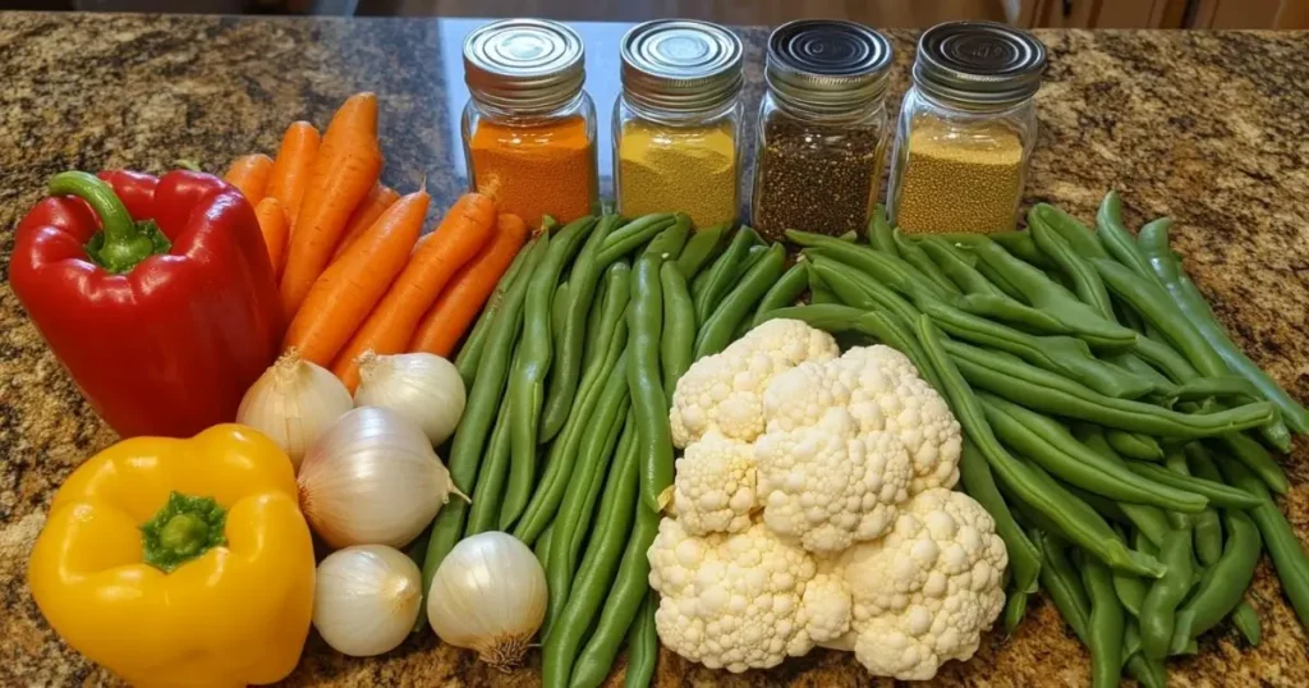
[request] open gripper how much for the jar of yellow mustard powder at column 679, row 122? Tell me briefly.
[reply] I'd estimate 1.9 inches.
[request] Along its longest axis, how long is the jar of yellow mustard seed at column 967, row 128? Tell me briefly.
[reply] Best guess, 3.2 inches.
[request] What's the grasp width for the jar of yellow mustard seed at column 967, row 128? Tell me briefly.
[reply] Around 2.0 inches, I'd say.
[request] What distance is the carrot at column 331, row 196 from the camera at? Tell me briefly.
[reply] Looks like 26.5 inches.
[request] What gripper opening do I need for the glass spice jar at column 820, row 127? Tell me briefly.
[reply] The glass spice jar at column 820, row 127: about 1.9 inches.
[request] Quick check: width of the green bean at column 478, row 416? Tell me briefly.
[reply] That'd be about 0.4 inches.
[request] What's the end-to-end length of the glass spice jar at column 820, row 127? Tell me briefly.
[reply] My estimate is 3.1 inches.
